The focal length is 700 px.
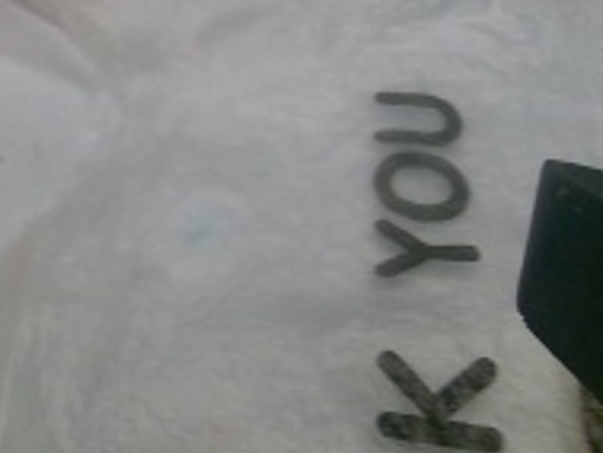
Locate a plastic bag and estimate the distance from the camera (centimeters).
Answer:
[269,205], 20.5 centimeters

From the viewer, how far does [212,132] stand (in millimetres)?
221

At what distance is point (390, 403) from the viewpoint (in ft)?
0.562

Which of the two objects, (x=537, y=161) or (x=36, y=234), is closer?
(x=36, y=234)

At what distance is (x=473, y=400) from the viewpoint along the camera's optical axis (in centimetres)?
17.3

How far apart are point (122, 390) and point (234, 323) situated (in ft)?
0.107

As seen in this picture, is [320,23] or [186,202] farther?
[320,23]

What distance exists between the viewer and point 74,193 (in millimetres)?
203

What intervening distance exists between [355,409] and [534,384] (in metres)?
0.042

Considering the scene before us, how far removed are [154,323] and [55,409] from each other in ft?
0.105

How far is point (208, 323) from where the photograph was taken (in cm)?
17.9

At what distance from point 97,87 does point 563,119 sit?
0.152 meters

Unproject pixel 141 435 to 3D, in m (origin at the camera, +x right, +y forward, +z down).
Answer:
(-0.037, 0.160, 0.048)

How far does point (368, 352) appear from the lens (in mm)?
178

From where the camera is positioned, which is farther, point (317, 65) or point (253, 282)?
point (317, 65)

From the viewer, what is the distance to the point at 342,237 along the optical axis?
0.199m

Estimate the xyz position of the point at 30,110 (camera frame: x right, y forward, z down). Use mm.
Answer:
(-93, 224, -40)

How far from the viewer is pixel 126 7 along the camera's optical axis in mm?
259
